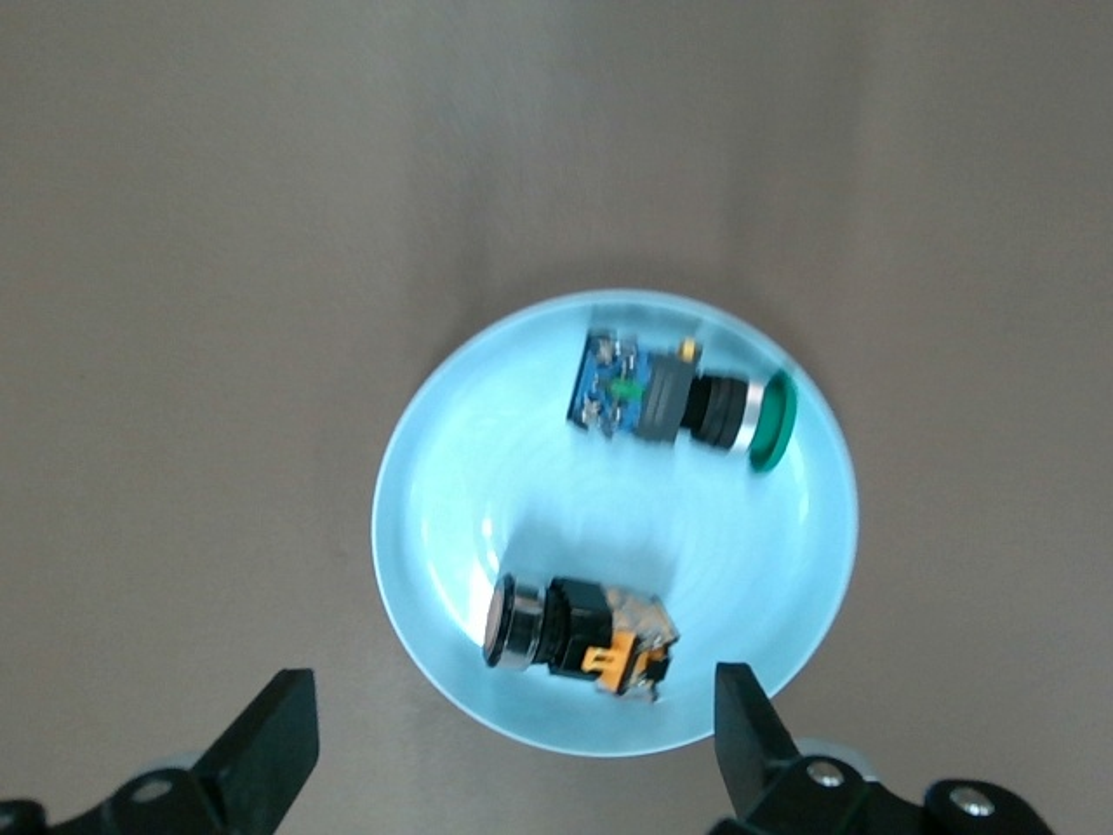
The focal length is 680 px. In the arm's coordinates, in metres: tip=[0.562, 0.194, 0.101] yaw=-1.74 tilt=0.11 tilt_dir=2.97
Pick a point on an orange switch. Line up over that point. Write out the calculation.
Orange switch: at (579, 634)
Where the gripper would land: (536, 525)
Gap right in the image ≈ 0.016 m
Gap up in the image ≈ -0.029 m
Image right, in the arm's axes = (cos(yaw), sin(yaw)) = (cos(-1.74), sin(-1.74)) = (-0.168, -0.986)
Image up, in the arm's axes = (-sin(yaw), cos(yaw)) = (0.986, -0.168)
Move = gap right × image right + gap up × image up = 0.016 × (-0.168, -0.986) + (-0.029) × (0.986, -0.168) = (-0.031, -0.011) m
New position = tip + move = (0.562, 0.194) + (-0.031, -0.011) = (0.531, 0.183) m
Length of the move = √((-0.031)² + (-0.011)²) = 0.033 m
Lined up to begin with (within 0.02 m)? 0.033 ≥ 0.02, so no
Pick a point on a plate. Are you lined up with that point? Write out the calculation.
Plate: at (505, 505)
Where the gripper would land: (536, 525)
Gap right in the image ≈ -0.012 m
Gap up in the image ≈ 0.009 m
Image right, in the arm's axes = (cos(yaw), sin(yaw)) = (cos(-1.74), sin(-1.74)) = (-0.168, -0.986)
Image up, in the arm's axes = (-sin(yaw), cos(yaw)) = (0.986, -0.168)
Move = gap right × image right + gap up × image up = -0.012 × (-0.168, -0.986) + 0.009 × (0.986, -0.168) = (0.011, 0.010) m
New position = tip + move = (0.562, 0.194) + (0.011, 0.010) = (0.573, 0.204) m
Length of the move = √(0.011² + 0.010²) = 0.015 m
Lined up (within 0.02 m)? 0.015 < 0.02, so yes
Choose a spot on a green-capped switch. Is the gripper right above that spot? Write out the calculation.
Green-capped switch: at (682, 400)
Where the gripper would land: (536, 525)
Gap right in the image ≈ 0.054 m
Gap up in the image ≈ 0.054 m
Image right, in the arm's axes = (cos(yaw), sin(yaw)) = (cos(-1.74), sin(-1.74)) = (-0.168, -0.986)
Image up, in the arm's axes = (-sin(yaw), cos(yaw)) = (0.986, -0.168)
Move = gap right × image right + gap up × image up = 0.054 × (-0.168, -0.986) + 0.054 × (0.986, -0.168) = (0.044, -0.062) m
New position = tip + move = (0.562, 0.194) + (0.044, -0.062) = (0.606, 0.132) m
Length of the move = √(0.044² + (-0.062)²) = 0.076 m
Lined up (within 0.02 m)? 0.076 ≥ 0.02, so no
